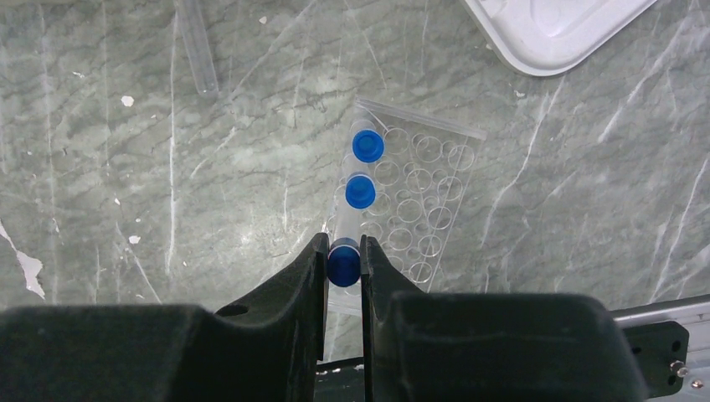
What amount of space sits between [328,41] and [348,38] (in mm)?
12

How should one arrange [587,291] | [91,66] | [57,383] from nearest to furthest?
[57,383], [91,66], [587,291]

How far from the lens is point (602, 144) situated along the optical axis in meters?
0.24

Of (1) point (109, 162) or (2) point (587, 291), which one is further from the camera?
(2) point (587, 291)

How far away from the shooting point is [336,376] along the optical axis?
295 millimetres

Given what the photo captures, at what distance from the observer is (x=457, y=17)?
21.1cm

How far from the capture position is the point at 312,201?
0.25m

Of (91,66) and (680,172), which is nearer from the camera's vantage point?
(91,66)

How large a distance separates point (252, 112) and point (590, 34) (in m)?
0.20

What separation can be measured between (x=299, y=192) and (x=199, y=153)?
68 millimetres

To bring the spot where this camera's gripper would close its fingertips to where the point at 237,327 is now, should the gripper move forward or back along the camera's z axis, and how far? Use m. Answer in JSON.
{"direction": "back", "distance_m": 0.105}

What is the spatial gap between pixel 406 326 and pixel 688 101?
11.59 inches

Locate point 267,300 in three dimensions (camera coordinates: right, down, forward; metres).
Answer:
(-0.021, 0.023, 0.082)

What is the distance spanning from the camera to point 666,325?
283 millimetres

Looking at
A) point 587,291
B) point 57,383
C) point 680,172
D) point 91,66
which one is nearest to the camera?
point 57,383

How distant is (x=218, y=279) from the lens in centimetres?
26.4

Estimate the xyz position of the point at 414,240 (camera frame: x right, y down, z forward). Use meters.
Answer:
(0.038, 0.029, 0.256)

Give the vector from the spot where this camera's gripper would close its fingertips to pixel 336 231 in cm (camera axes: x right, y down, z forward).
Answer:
(-1.1, 0.3, 10.1)

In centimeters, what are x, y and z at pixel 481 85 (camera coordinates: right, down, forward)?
(7.4, -7.1, 22.4)

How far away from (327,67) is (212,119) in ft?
0.26

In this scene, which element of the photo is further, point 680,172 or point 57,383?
point 680,172

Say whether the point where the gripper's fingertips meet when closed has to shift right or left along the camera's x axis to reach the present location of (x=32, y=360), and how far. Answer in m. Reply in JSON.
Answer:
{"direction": "left", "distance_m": 0.023}

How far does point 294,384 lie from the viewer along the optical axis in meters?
0.07

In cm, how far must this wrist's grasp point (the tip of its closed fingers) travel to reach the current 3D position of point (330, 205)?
10.0

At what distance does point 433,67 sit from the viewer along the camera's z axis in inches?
8.65

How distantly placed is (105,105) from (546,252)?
12.24 inches

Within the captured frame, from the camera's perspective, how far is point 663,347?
0.29 metres
